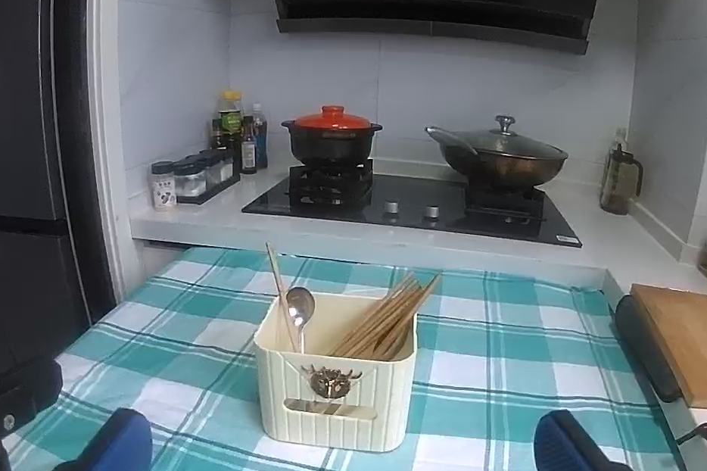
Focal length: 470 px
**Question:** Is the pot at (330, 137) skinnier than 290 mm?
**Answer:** yes

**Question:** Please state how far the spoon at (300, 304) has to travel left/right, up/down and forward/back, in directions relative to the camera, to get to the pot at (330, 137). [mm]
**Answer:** right: 22 mm, up: 354 mm, forward: 516 mm

